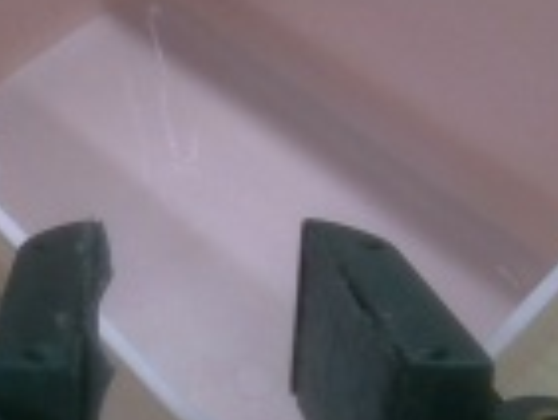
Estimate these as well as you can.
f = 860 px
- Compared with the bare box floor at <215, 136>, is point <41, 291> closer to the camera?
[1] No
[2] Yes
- 2
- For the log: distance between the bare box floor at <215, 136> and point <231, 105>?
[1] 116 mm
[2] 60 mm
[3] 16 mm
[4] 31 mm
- 3
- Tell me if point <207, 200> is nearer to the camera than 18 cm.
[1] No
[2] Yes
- 1
